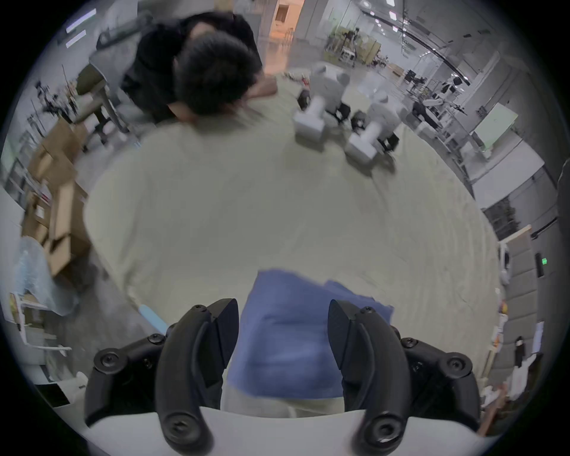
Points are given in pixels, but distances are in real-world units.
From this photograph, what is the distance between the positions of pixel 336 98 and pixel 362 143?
131 mm

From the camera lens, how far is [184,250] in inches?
8.96

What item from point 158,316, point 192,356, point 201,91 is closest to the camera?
point 192,356

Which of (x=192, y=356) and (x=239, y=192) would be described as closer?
(x=192, y=356)

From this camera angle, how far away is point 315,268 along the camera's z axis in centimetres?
25.5

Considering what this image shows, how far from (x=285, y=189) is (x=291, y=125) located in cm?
21.2

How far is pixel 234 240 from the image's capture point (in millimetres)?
249

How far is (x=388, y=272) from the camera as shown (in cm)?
27.7

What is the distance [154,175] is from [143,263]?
179 mm

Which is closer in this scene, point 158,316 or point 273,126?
point 158,316

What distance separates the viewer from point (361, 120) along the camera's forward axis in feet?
1.08

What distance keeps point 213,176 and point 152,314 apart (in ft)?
0.83

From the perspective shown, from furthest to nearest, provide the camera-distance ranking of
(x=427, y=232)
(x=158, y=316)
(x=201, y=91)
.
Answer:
(x=427, y=232) → (x=201, y=91) → (x=158, y=316)

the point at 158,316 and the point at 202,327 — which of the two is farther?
the point at 158,316

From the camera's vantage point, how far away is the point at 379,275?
0.27 metres

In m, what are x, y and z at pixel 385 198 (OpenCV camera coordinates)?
(0.236, -0.071, 0.348)

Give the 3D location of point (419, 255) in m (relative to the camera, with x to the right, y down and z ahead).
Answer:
(0.313, 0.062, 0.307)

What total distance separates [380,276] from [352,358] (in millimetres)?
248

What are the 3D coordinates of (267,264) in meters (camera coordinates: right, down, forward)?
(-0.026, 0.053, 0.244)

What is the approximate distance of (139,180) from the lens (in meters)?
0.25

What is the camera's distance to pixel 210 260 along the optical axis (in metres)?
0.23

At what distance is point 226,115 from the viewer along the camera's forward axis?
1.170 ft

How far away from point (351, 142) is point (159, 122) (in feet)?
1.63
